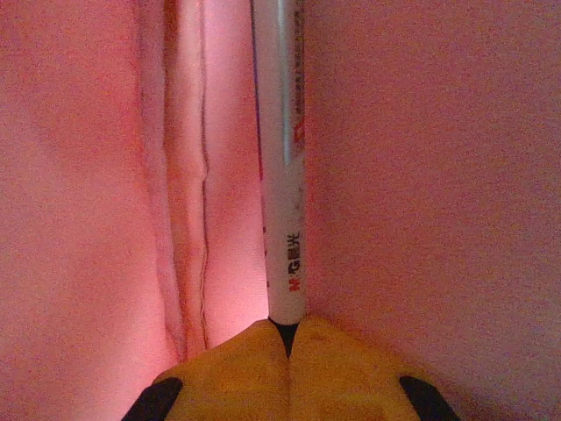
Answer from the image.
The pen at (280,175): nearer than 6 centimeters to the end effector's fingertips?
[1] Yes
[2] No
1
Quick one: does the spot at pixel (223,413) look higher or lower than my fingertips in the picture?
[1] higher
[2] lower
2
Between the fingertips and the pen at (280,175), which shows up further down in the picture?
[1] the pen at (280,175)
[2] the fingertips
2
